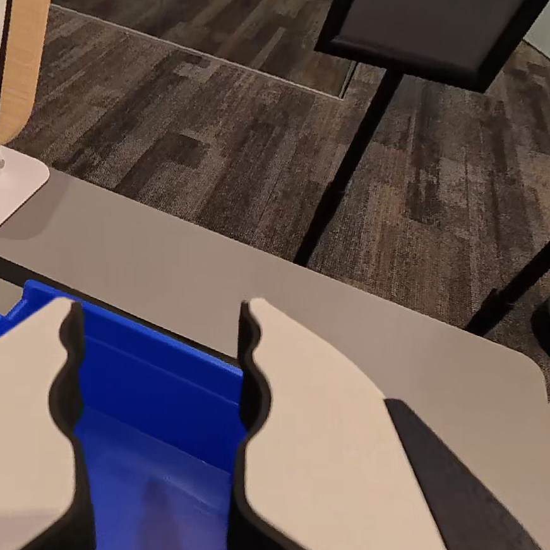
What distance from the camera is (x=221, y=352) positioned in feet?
1.49

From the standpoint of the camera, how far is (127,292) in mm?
466

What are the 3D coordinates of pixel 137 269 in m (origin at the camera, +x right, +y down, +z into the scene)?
(-0.141, -0.003, 0.493)

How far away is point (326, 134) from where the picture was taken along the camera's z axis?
246.2 cm

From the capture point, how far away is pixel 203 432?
0.35 meters

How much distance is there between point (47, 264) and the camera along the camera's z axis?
0.46 metres

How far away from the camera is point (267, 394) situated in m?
0.10

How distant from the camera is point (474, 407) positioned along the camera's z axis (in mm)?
507

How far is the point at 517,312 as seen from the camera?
6.259 ft

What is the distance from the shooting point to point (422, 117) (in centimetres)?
288.2

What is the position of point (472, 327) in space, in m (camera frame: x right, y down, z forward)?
(0.298, 0.093, 0.896)
